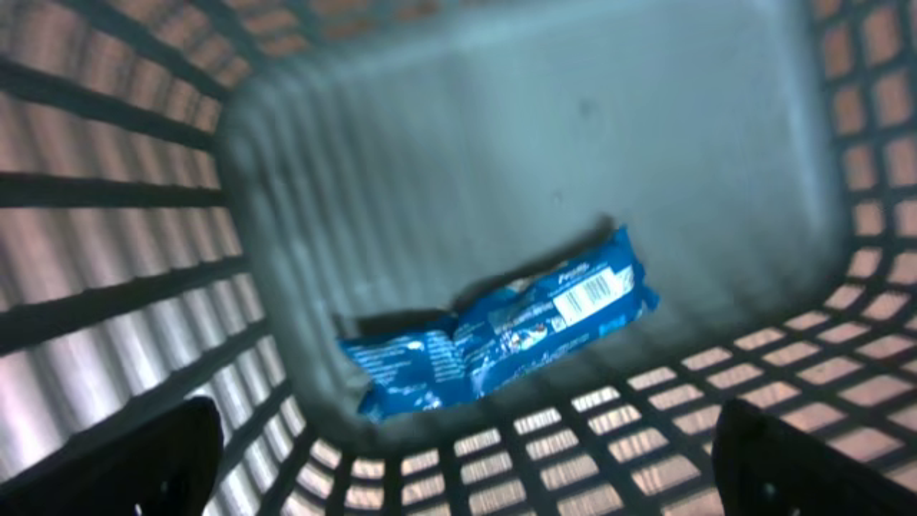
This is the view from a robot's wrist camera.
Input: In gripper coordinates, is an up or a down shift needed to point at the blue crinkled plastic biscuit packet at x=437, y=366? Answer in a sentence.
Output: For pointing at the blue crinkled plastic biscuit packet at x=437, y=366, the required vertical shift in the tool frame is down.
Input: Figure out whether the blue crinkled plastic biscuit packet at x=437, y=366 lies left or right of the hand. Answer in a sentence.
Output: For alignment with the blue crinkled plastic biscuit packet at x=437, y=366, the direction of travel is left.
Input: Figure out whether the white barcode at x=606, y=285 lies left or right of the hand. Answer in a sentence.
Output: For alignment with the white barcode at x=606, y=285, the direction of travel is right.
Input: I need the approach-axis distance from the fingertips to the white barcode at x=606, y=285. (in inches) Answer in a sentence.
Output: Ignoring sideways offset, the white barcode at x=606, y=285 is ahead of the fingertips along the approach axis by 6.4 in.
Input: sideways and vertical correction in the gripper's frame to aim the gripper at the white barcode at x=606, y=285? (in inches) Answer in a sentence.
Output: Aligning the claw with the white barcode at x=606, y=285 in the end effector's frame takes 3.3 in to the right and 2.3 in down.
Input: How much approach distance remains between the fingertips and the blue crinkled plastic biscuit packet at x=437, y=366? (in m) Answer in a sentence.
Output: In the gripper's forward direction, the gap from the tips to the blue crinkled plastic biscuit packet at x=437, y=366 measures 0.135 m.
